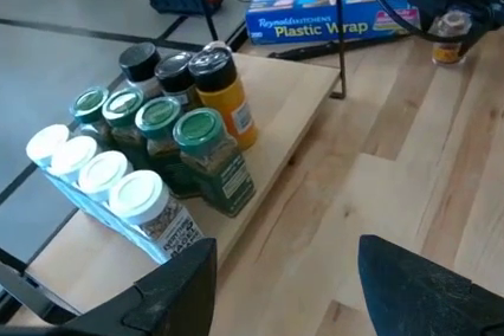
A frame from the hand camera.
**If this photo were mirrored left to right, would the black lid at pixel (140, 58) end up on the left half?**
no

**After spinning the image half a turn, is the black lid on the right-hand side?**
yes

**After a top-bottom mirror of this image, would the black-lidded jar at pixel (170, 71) sit in the left or right half?**
left

